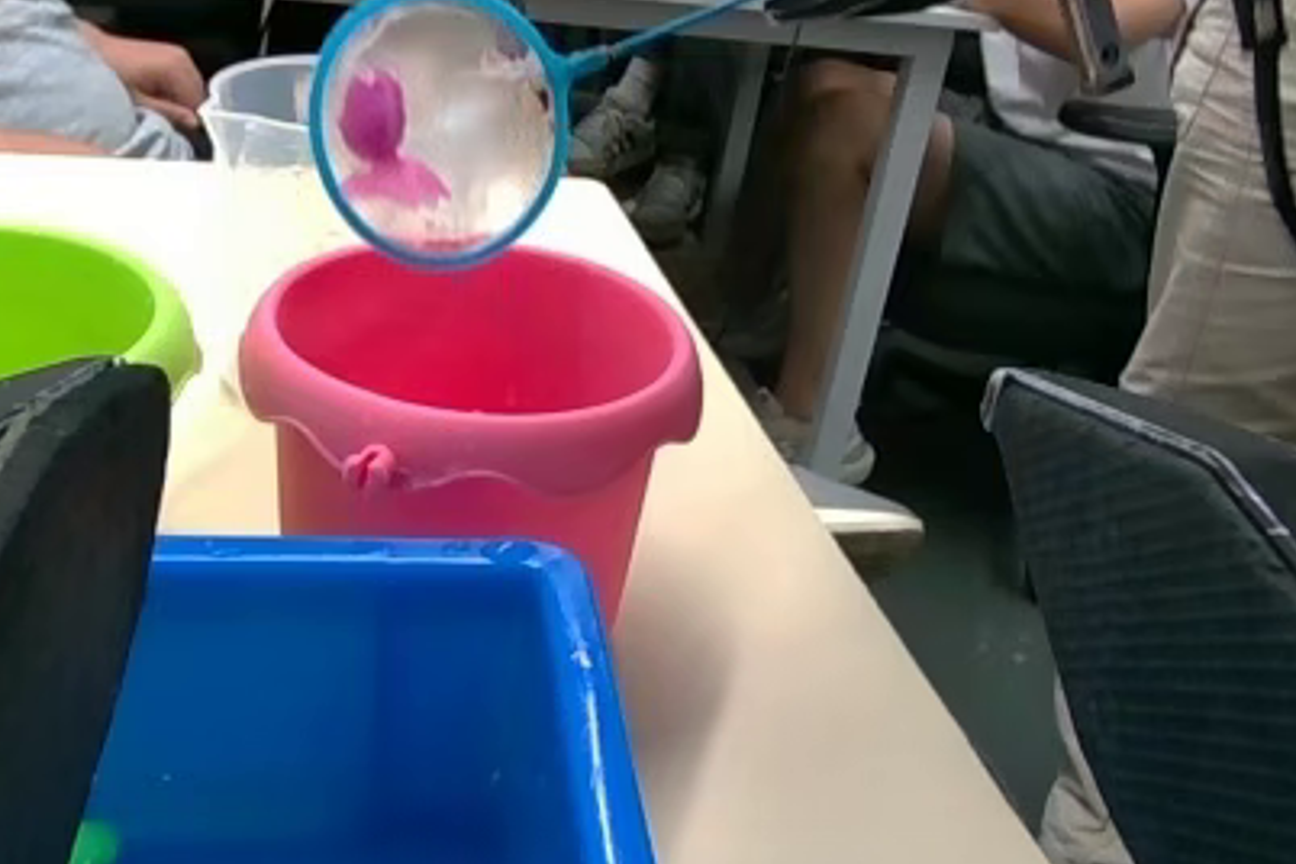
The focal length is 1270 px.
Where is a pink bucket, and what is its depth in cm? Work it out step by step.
Location: (559, 427)
Edges: (244, 347), (652, 454)
Size in pixels = sqrt((652 - 244)^2 + (454 - 347)^2) = 422 px
Physical size: about 10.1 cm
Distance = focal length * physical size / size in pixels = 1270 * 10.1 / 422 = 30.4 cm
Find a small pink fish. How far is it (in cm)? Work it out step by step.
Location: (372, 117)
Edges: (348, 88), (403, 204)
Size in pixels = sqrt((403 - 348)^2 + (204 - 88)^2) = 128 px
Physical size: about 3.4 cm
Distance = focal length * physical size / size in pixels = 1270 * 3.4 / 128 = 33.7 cm
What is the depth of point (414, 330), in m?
0.372
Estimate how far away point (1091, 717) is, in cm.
8.4
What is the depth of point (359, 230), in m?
0.339
